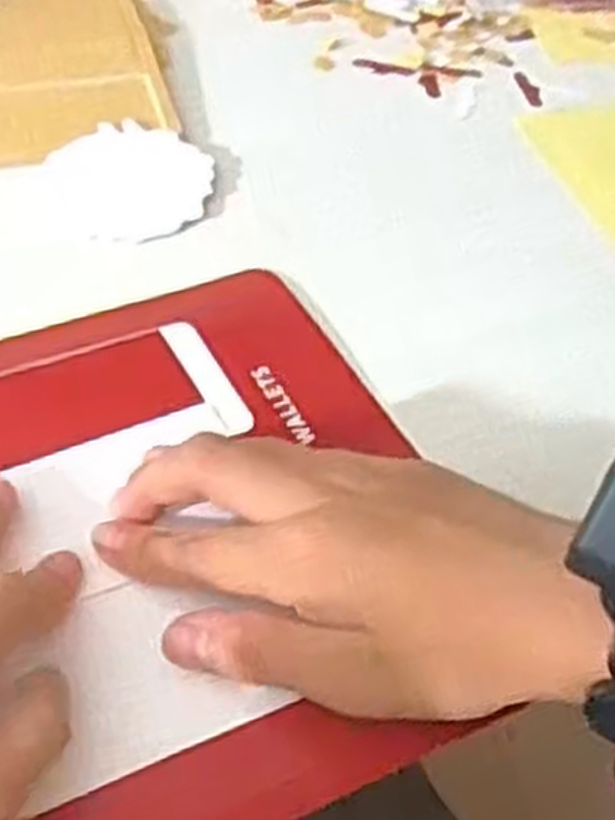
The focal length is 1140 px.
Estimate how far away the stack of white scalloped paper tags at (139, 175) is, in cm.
45.9
